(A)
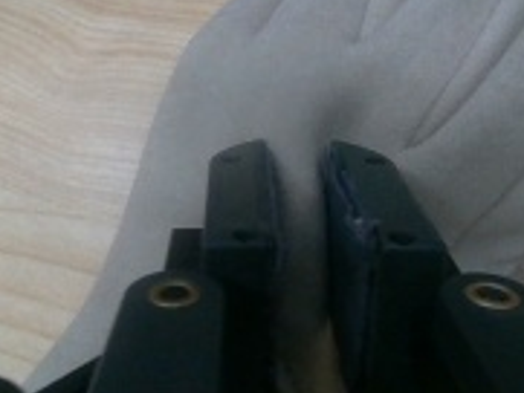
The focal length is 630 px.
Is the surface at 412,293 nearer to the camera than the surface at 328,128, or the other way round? surface at 412,293
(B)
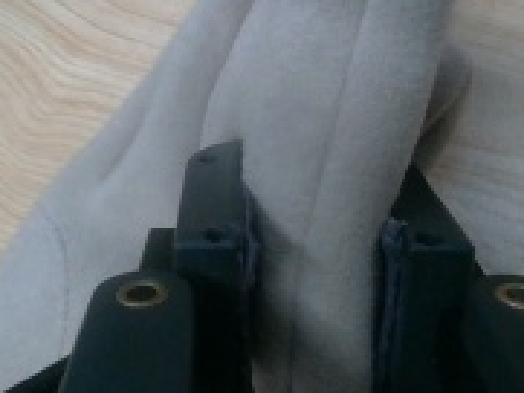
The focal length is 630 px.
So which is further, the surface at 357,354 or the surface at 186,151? surface at 186,151
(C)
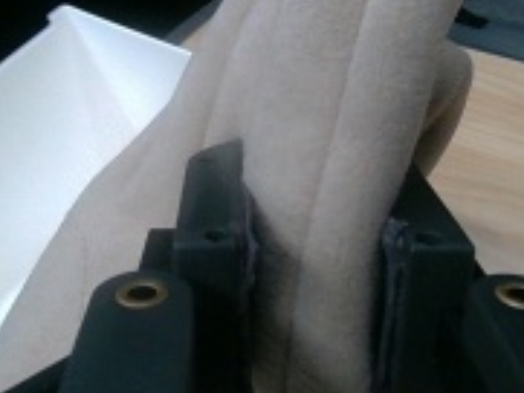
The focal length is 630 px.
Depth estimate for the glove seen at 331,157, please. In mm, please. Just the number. 84
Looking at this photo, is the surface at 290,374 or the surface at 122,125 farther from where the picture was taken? surface at 122,125
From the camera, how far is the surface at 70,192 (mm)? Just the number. 446
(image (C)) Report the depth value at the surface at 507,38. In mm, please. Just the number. 1374
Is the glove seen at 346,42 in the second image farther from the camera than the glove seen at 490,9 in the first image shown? Nope.
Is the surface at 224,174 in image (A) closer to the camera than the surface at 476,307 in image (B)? Nope.
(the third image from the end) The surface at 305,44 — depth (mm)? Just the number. 113
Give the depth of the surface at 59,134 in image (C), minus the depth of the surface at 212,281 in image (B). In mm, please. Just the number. 346
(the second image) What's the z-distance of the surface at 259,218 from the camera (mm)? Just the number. 88
